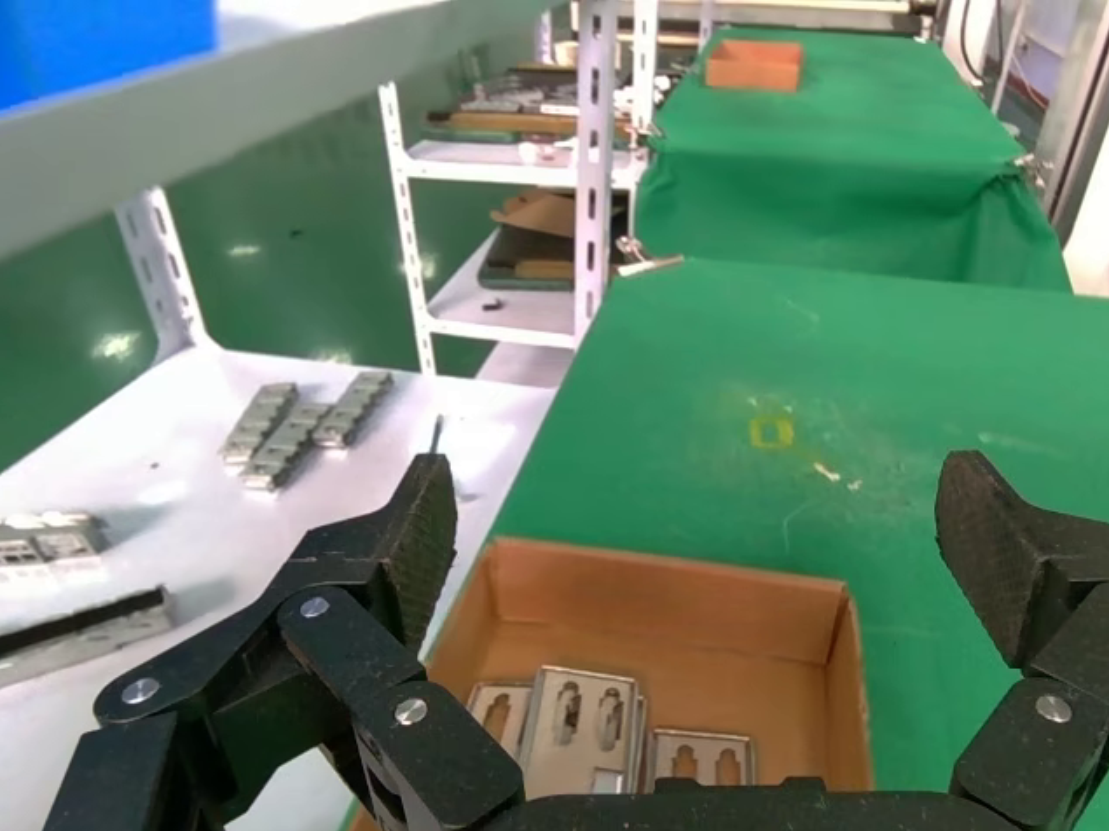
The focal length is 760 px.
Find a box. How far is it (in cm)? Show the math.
Pixel: (744, 63)
Edges: (708, 62), (800, 67)
Apparent span = √((800 - 708)² + (67 - 62)²) = 92 px
Real span ≈ 17.7 cm
Depth = focal length × real span / apparent span = 760 × 17.7 / 92 = 146.2 cm
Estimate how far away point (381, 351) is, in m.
2.158
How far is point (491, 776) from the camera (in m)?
0.079
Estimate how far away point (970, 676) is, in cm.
38.3
